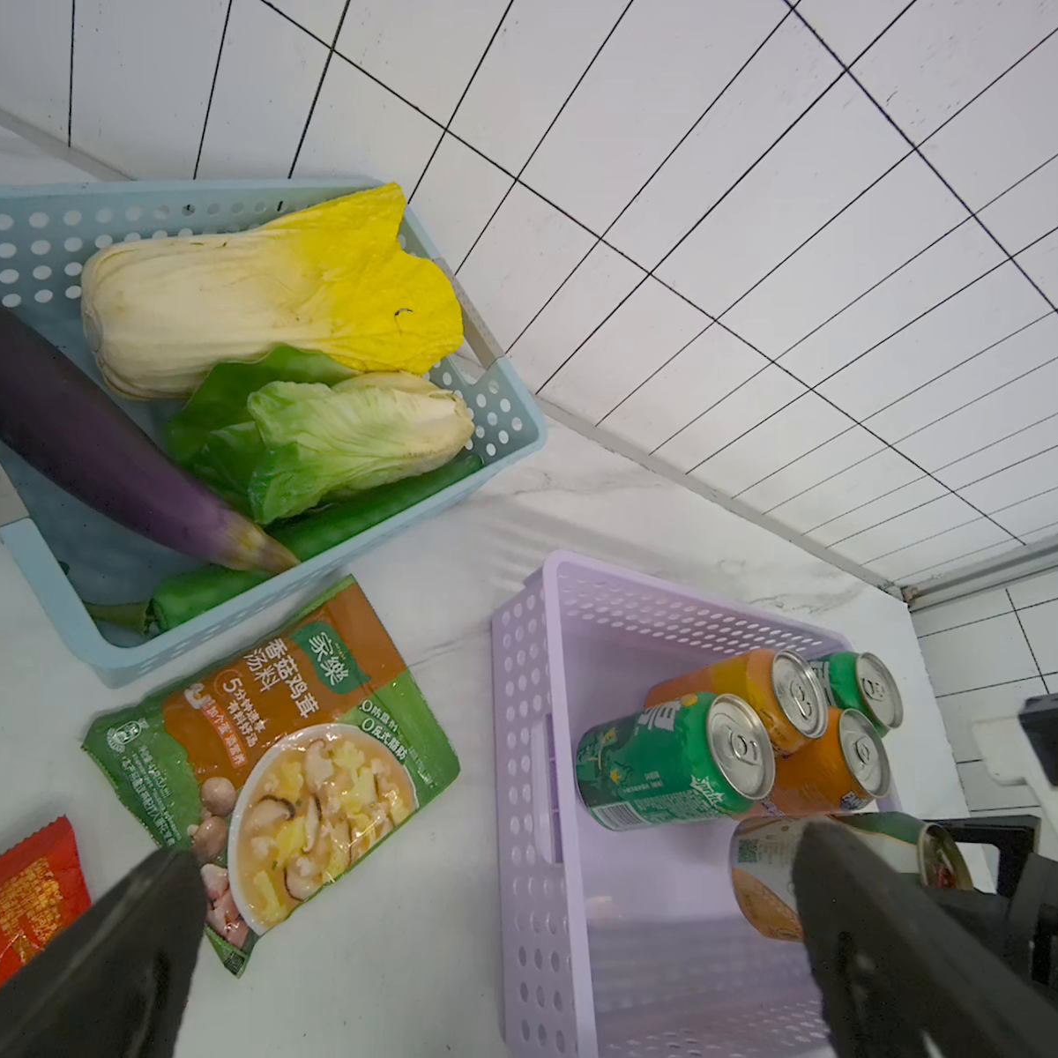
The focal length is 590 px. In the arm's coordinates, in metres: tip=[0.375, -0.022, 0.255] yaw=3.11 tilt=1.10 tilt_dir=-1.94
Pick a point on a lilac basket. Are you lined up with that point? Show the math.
Lilac basket: at (644, 972)
Spot straight below the gripper: (179, 891)
Offset right in the picture ≈ 0.287 m
Offset up in the picture ≈ -0.042 m
Picture right, in the arm's axes = (cos(yaw), sin(yaw)) = (cos(3.11), sin(3.11)) = (-1.000, 0.032)
Picture up, in the arm's axes = (-sin(yaw), cos(yaw)) = (-0.032, -1.000)
Move = offset right * picture right + offset up * picture up = 0.287 * (-1.000, 0.032) + (-0.042) * (-0.032, -1.000) = (-0.286, 0.051) m
Target = tip + move = (0.375, -0.022) + (-0.286, 0.051) = (0.089, 0.029) m
Distance to move = sqrt((-0.286)^2 + 0.051^2) = 0.291 m
Lined up (within 0.02 m)? 0.291 >= 0.02, so no
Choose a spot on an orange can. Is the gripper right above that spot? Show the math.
Orange can: at (767, 677)
Spot straight below the gripper: (179, 891)
Offset right in the picture ≈ 0.310 m
Offset up in the picture ≈ 0.112 m
Picture right, in the arm's axes = (cos(yaw), sin(yaw)) = (cos(3.11), sin(3.11)) = (-1.000, 0.032)
Picture up, in the arm's axes = (-sin(yaw), cos(yaw)) = (-0.032, -1.000)
Move = offset right * picture right + offset up * picture up = 0.310 * (-1.000, 0.032) + 0.112 * (-0.032, -1.000) = (-0.314, -0.102) m
Target = tip + move = (0.375, -0.022) + (-0.314, -0.102) = (0.061, -0.124) m
Distance to move = sqrt((-0.314)^2 + (-0.102)^2) = 0.330 m
Lined up (within 0.02 m)? 0.330 >= 0.02, so no
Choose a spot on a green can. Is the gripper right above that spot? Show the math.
Green can: at (679, 762)
Spot straight below the gripper: (179, 891)
Offset right in the picture ≈ 0.229 m
Offset up in the picture ≈ 0.058 m
Picture right, in the arm's axes = (cos(yaw), sin(yaw)) = (cos(3.11), sin(3.11)) = (-1.000, 0.032)
Picture up, in the arm's axes = (-sin(yaw), cos(yaw)) = (-0.032, -1.000)
Move = offset right * picture right + offset up * picture up = 0.229 * (-1.000, 0.032) + 0.058 * (-0.032, -1.000) = (-0.231, -0.051) m
Target = tip + move = (0.375, -0.022) + (-0.231, -0.051) = (0.144, -0.073) m
Distance to move = sqrt((-0.231)^2 + (-0.051)^2) = 0.237 m
Lined up (within 0.02 m)? 0.237 >= 0.02, so no
